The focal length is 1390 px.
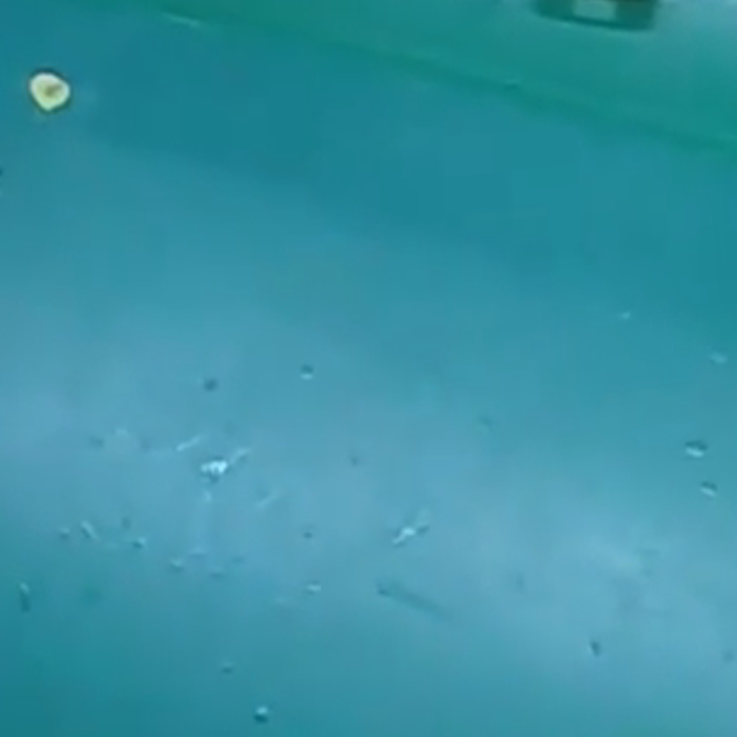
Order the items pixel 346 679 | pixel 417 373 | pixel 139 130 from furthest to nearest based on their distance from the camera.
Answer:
pixel 139 130 > pixel 417 373 > pixel 346 679

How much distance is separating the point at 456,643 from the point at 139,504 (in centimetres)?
9.3

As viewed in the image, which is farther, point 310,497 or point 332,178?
point 332,178

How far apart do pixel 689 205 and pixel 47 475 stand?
196 mm

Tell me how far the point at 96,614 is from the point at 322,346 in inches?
3.71

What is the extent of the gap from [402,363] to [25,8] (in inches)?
6.85

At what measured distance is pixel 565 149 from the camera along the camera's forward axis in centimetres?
41.3

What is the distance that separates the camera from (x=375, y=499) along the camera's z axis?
372 mm

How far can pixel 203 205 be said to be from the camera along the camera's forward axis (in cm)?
41.3

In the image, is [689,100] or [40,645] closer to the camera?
[40,645]

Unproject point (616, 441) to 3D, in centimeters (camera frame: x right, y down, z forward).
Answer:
(6.8, 2.0, 37.6)

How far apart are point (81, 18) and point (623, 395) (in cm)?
20.9

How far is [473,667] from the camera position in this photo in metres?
0.35

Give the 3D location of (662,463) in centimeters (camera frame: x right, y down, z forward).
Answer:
(8.0, 2.6, 37.3)

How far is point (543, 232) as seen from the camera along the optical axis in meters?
0.40

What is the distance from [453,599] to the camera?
1.173ft

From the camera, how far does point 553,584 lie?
359mm

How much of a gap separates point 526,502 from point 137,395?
0.11m

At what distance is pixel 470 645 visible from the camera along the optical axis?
0.35 meters

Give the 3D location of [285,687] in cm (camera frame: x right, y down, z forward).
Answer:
(-2.1, 8.0, 34.9)

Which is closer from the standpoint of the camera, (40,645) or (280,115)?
(40,645)

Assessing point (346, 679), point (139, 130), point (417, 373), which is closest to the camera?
point (346, 679)

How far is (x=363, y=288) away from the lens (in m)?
0.40
